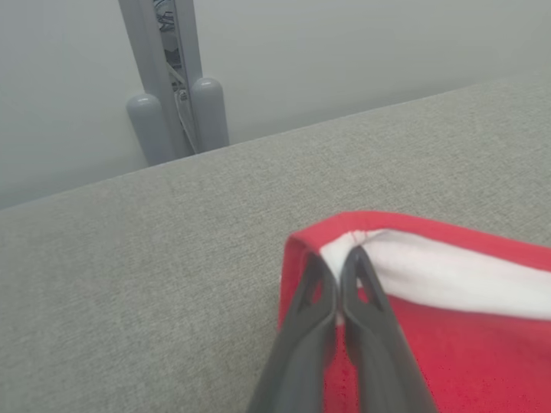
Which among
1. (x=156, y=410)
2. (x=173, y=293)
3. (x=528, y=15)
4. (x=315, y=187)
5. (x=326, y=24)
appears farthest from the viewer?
(x=528, y=15)

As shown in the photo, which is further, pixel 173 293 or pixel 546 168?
pixel 546 168

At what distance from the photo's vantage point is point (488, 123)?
0.996 feet

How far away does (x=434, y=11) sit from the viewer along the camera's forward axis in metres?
0.534

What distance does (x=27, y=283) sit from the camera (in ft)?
0.686

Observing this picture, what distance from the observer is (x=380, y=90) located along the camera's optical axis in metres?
0.632

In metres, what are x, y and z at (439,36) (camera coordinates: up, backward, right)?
(0.278, -0.577, 0.263)

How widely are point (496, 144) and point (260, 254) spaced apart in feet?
0.703

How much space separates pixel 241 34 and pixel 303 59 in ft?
0.322

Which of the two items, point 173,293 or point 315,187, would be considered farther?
point 315,187

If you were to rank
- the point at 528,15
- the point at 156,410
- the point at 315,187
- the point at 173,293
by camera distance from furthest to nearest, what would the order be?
the point at 528,15
the point at 315,187
the point at 173,293
the point at 156,410

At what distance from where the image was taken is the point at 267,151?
0.906 ft

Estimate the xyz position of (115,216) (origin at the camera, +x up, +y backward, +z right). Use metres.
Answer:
(-0.006, -0.238, -0.091)

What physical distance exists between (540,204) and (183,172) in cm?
24.8

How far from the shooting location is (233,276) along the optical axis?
20.8 cm

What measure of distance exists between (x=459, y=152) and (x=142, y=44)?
352mm

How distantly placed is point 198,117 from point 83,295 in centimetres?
37.6

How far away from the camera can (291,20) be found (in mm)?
477

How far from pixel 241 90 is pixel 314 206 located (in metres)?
0.350

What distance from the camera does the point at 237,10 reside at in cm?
44.7

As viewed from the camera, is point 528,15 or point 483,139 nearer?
point 483,139

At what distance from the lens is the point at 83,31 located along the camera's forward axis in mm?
398

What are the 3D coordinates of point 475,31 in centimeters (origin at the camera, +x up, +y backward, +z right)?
(30.0, -59.5, 33.8)
